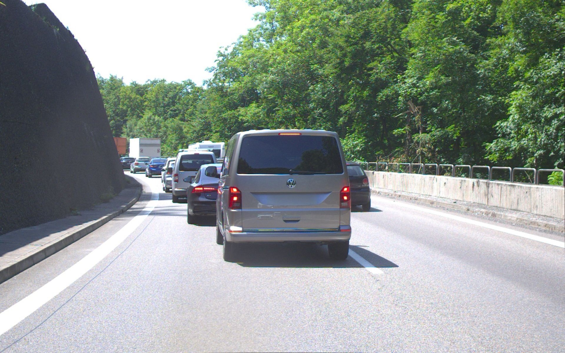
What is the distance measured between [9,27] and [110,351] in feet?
52.5

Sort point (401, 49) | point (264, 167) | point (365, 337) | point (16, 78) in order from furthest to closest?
point (401, 49)
point (16, 78)
point (264, 167)
point (365, 337)

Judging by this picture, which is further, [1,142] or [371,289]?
[1,142]

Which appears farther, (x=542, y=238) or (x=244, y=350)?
(x=542, y=238)

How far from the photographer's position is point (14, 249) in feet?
50.0

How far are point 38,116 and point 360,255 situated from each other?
392 inches

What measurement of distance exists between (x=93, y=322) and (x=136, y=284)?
2938mm

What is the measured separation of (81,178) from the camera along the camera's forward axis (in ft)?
87.3

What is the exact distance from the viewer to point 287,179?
1388 cm

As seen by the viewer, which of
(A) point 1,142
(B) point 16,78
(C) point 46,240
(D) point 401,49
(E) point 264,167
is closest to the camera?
(E) point 264,167

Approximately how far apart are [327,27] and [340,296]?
2349 inches

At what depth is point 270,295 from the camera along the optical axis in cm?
1146

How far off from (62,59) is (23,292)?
20.1 meters

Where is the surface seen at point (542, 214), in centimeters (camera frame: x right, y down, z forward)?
(622, 99, 2396)

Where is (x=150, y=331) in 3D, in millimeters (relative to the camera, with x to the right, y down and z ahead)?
(-1150, 1392, 8889)

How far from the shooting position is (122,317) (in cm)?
973

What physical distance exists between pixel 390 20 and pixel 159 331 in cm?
4948

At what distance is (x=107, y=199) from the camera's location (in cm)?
3135

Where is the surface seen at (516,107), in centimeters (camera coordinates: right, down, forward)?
(1048, -288, 4491)

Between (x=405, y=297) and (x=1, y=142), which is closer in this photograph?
(x=405, y=297)

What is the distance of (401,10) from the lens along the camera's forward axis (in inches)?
2251

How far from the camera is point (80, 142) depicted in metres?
28.6

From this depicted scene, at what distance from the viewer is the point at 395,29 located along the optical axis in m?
57.6
